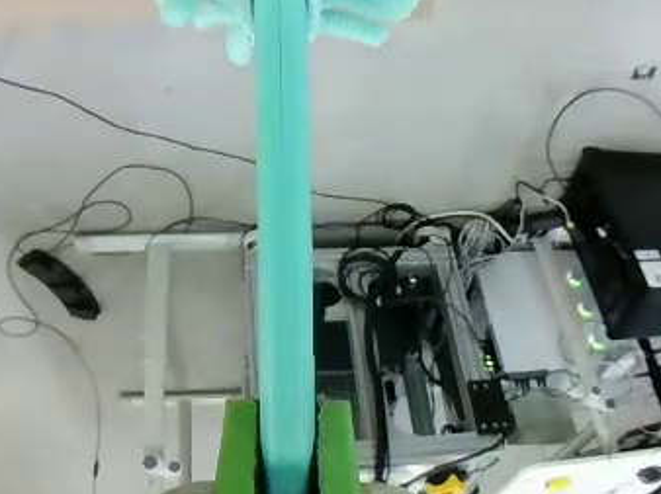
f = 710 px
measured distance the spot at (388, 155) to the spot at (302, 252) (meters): 1.8
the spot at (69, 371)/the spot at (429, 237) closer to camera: spot at (429, 237)
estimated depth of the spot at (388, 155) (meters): 1.9
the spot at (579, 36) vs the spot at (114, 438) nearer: spot at (579, 36)
